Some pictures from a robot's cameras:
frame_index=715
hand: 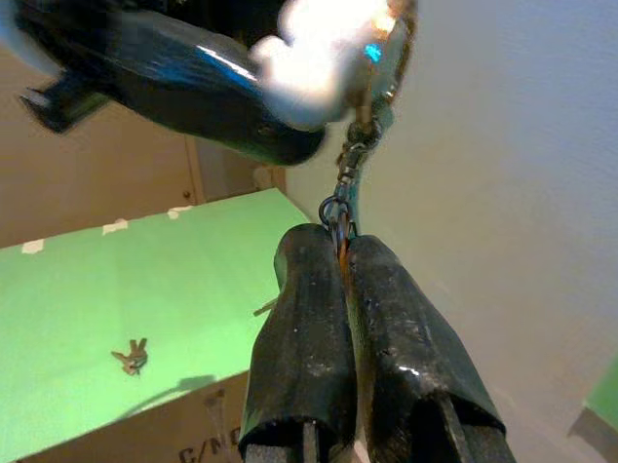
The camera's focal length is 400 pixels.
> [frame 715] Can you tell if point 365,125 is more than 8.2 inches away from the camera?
No
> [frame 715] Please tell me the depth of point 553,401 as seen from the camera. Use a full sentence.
Point 553,401 is at a depth of 14.3 inches.
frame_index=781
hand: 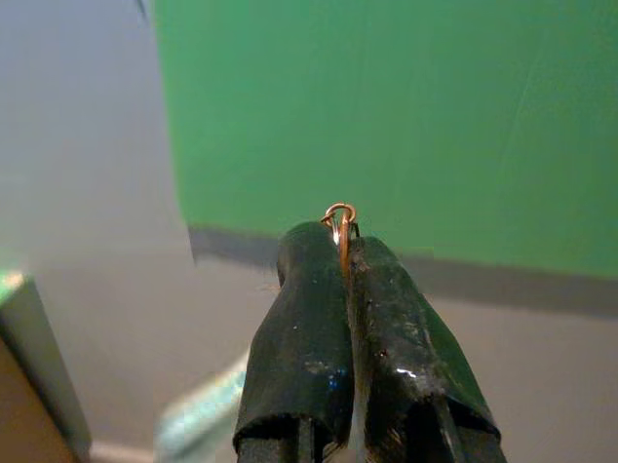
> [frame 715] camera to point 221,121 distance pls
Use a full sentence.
Point 221,121 has a depth from the camera of 3.7 inches.
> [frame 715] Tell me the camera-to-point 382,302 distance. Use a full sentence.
Point 382,302 appears at a camera distance of 2.6 inches.
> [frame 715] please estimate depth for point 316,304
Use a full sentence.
The distance from the camera to point 316,304 is 2.6 inches.
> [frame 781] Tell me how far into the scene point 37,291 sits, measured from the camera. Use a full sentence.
Point 37,291 appears at a camera distance of 20.3 inches.
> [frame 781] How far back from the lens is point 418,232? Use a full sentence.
The distance between the lens and point 418,232 is 14.5 inches.
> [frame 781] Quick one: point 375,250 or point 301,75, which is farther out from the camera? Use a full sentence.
Of point 301,75 and point 375,250, the one farther from the camera is point 301,75.
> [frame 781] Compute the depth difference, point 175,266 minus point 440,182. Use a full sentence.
Along the optical axis, point 175,266 is offset behind point 440,182 by 4.3 inches.
